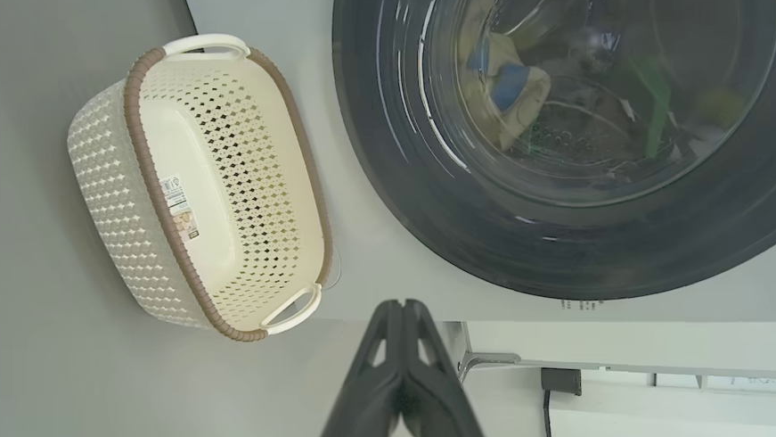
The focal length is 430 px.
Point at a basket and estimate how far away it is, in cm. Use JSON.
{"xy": [188, 146], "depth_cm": 53.4}
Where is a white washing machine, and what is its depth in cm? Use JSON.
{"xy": [632, 127], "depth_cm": 42.6}
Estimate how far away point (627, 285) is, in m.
0.42
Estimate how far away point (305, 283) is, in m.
0.53
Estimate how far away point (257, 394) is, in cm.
61.8
